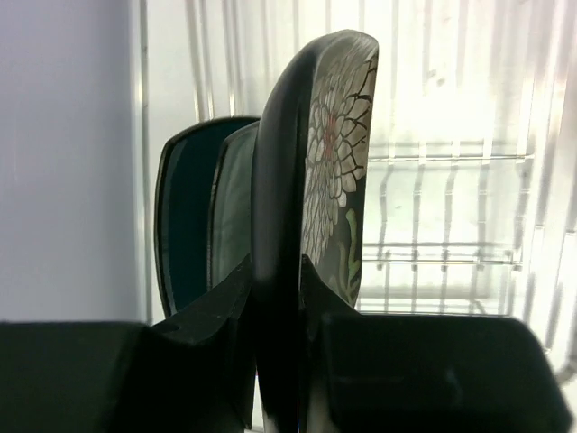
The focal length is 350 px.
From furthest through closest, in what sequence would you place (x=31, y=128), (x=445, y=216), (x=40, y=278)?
(x=445, y=216)
(x=40, y=278)
(x=31, y=128)

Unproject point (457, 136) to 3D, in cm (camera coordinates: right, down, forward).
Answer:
(16.8, -8.5, 35.3)

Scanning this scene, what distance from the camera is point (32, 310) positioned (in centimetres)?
32.5

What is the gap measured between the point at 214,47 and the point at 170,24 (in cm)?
5.1

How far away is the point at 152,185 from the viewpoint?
407mm

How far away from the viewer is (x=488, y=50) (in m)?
0.329

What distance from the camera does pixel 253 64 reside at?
358mm

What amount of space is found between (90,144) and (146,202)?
0.278 ft

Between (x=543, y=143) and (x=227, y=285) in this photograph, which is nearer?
(x=227, y=285)

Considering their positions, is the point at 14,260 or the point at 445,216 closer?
the point at 14,260

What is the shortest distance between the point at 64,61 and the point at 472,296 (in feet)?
1.584

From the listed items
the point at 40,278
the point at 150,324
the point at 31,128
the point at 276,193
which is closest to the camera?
the point at 276,193

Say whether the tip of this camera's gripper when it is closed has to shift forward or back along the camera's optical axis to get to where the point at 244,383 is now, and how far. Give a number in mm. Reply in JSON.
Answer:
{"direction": "back", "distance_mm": 57}

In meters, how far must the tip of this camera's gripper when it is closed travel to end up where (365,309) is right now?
0.295

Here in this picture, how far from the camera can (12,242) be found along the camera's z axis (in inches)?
11.67

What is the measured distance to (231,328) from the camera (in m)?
0.075

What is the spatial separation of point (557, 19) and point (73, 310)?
0.552 m

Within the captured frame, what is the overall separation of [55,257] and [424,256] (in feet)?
1.251

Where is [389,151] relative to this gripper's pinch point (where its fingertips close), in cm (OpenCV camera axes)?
(10.8, -8.9, 21.4)

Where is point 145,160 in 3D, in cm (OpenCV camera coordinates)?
(-16.6, -7.0, 40.0)

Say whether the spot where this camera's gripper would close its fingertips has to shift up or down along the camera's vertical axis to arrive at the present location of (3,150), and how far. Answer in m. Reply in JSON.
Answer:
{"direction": "up", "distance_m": 0.073}

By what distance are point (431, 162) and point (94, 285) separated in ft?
1.291

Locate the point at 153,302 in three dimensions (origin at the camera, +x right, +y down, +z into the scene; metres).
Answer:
(-0.177, 0.105, 0.452)

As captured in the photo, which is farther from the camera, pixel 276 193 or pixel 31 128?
pixel 31 128

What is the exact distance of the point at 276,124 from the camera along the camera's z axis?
98mm

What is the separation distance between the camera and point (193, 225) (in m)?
0.208

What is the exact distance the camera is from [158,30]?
0.362 m
